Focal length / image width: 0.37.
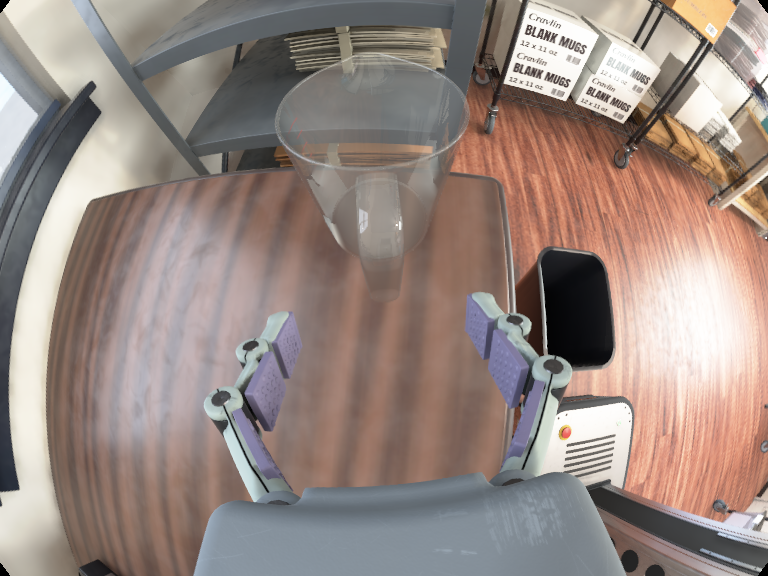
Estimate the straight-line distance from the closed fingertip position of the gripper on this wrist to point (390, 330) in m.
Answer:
0.115

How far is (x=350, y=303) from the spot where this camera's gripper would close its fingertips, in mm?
125

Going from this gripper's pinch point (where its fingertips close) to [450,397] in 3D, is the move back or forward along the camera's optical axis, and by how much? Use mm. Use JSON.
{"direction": "forward", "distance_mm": 95}

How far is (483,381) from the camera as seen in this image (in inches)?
9.29

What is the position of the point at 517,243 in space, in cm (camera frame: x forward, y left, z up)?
(106.2, -54.3, 18.1)

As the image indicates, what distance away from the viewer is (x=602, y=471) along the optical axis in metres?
0.572

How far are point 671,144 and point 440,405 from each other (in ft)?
7.217

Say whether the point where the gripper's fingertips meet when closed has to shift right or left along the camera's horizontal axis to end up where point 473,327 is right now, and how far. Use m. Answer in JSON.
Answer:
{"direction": "right", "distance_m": 0.045}

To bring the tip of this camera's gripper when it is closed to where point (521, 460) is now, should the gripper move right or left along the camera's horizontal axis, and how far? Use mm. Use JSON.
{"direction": "right", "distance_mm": 38}

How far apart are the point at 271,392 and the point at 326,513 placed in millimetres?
70

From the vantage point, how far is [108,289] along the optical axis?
0.272m

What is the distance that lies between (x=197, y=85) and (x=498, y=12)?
1567 millimetres

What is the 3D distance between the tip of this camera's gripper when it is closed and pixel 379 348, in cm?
11.4

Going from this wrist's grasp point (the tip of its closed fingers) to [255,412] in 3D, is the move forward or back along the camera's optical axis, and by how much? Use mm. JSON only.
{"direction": "back", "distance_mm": 48}

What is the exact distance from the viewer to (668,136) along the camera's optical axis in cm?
95.3

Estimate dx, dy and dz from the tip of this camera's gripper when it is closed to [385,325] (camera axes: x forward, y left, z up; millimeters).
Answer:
(115, -2, -13)

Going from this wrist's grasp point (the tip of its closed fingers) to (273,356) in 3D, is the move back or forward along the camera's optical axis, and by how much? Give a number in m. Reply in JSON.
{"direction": "back", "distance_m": 0.029}

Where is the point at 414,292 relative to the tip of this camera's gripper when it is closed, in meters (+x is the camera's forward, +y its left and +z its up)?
(0.123, -0.029, 0.016)

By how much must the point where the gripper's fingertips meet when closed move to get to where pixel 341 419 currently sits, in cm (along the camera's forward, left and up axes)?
(9.1, 3.7, -9.5)

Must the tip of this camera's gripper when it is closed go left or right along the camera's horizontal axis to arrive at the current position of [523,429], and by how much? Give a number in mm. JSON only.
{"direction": "right", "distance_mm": 39}
